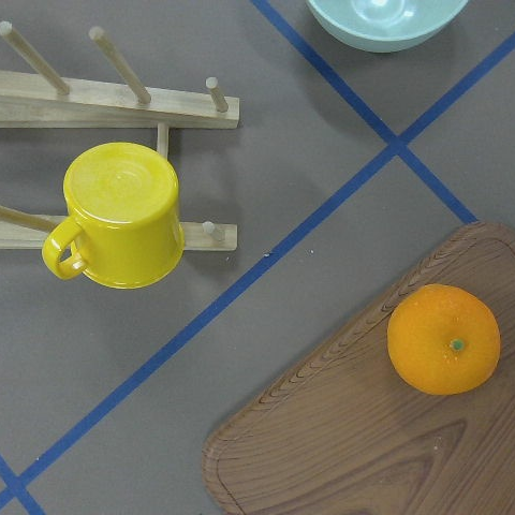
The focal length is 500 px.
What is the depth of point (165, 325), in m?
0.392
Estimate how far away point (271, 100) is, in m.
0.406
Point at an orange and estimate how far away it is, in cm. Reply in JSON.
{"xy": [443, 333], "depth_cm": 31.6}
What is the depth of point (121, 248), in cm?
30.1
